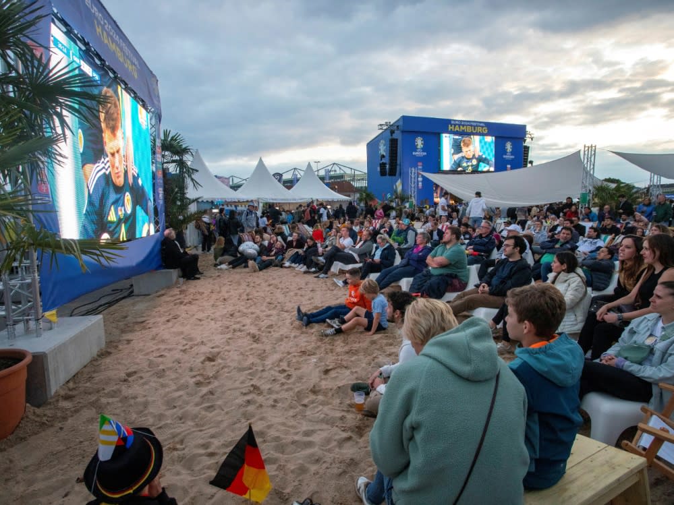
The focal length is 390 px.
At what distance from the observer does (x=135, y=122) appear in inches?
296

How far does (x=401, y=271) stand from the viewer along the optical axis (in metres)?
6.86

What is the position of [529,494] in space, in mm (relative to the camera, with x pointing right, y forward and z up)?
(793, 1593, -999)

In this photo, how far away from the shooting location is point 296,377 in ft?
12.1

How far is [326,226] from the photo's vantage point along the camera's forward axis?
15296mm

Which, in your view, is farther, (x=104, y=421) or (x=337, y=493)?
(x=337, y=493)

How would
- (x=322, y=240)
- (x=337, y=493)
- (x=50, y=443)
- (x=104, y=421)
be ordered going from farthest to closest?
(x=322, y=240)
(x=50, y=443)
(x=337, y=493)
(x=104, y=421)

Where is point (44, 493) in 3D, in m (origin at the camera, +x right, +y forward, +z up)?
(-1.74, 2.30, -1.44)

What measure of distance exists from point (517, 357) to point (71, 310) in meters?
7.13

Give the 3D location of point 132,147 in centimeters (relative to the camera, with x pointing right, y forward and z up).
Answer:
(-381, 719, 196)

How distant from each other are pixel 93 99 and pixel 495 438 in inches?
146

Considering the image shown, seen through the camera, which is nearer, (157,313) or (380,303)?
(380,303)

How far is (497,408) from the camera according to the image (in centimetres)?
121

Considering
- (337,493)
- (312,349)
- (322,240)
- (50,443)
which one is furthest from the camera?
(322,240)

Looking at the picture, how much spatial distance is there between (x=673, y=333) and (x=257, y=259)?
8773 millimetres

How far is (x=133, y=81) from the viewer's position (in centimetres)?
759

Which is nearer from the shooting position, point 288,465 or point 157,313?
point 288,465

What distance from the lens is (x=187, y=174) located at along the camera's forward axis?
580 inches

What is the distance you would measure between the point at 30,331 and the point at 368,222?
8.86 meters

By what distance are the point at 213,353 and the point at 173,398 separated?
0.98 m

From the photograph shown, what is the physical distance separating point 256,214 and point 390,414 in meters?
14.0

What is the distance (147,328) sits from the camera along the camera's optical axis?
5.47 meters

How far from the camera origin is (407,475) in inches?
50.0
